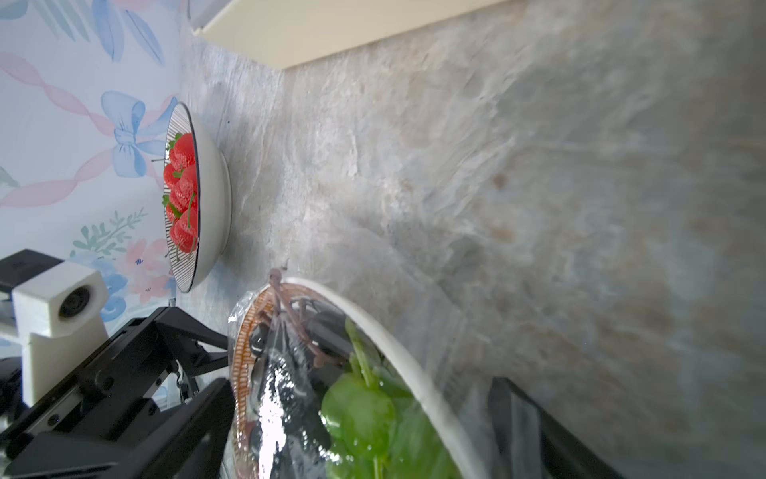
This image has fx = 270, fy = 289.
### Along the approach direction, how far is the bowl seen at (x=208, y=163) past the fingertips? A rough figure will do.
That'd be 19 centimetres.

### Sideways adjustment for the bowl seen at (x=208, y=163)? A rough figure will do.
15 centimetres to the left or so.

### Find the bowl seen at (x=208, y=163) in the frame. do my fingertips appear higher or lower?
The fingertips are lower in the frame.

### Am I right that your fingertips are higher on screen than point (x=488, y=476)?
Yes.

